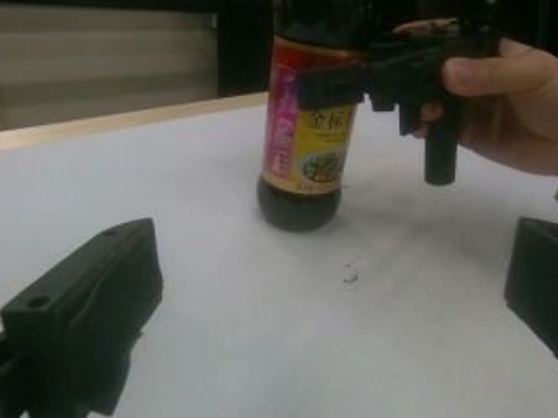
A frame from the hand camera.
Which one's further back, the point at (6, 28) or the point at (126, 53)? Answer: point at (126, 53)
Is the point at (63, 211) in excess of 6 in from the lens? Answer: Yes
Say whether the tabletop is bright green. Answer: No, it is whitish.
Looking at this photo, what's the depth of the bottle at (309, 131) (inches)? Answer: 9.5
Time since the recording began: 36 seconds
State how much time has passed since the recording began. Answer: 36 seconds have passed since the recording began.
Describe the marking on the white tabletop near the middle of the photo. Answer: Small dark scribble-like marks
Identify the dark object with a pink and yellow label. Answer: It is a bottle filled with dark liquid.
